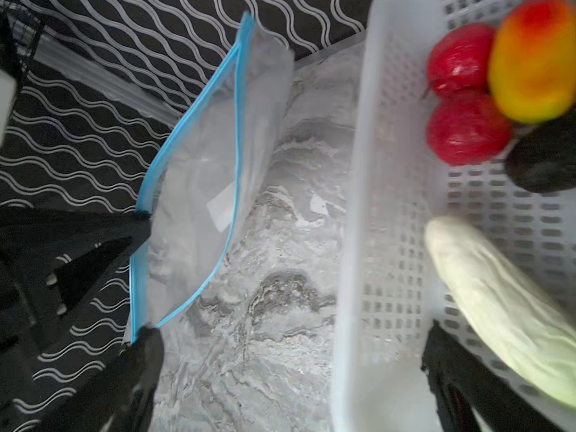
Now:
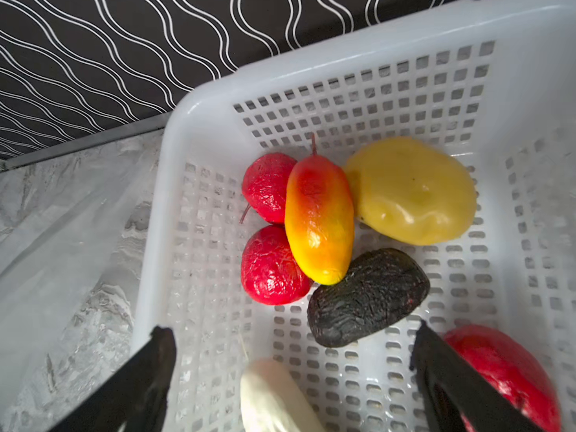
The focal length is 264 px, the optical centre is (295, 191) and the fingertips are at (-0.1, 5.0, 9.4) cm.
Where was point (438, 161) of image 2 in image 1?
out of view
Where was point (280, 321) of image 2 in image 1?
[456, 184]
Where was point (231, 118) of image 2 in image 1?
out of view
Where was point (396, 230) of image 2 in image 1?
out of view
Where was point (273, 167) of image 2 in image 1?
[470, 34]
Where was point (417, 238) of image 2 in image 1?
out of view
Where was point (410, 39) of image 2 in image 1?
out of view
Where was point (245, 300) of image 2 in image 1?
[421, 171]
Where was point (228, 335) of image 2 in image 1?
[410, 192]
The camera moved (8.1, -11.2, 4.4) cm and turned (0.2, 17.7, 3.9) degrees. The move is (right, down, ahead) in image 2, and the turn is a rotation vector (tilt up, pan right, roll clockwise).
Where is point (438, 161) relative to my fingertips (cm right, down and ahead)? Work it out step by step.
Same point in image 1: out of view, so can't triangulate
Depth: about 17.1 cm
Right of the camera = (x - centre x) * depth / focal length = (438 - 295) * 17.1 / 264 = 9.3 cm
Down from the camera = (y - centre y) * depth / focal length = (161 - 191) * 17.1 / 264 = -1.9 cm
Offset = (right, down, depth) - fingertips = (9.3, -1.9, 17.1) - (-0.1, 5.0, 9.4) = (9.4, -6.9, 7.7) cm
Between the fingers? no
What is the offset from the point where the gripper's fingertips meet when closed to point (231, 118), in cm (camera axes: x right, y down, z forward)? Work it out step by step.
Same point in image 1: out of view, so can't triangulate
Depth: about 20.7 cm
Right of the camera: about -5.0 cm
Down from the camera: about -5.4 cm
Offset = (right, down, depth) - fingertips = (-5.0, -5.4, 20.7) - (-0.1, 5.0, 9.4) = (-4.9, -10.4, 11.3) cm
Between the fingers? no
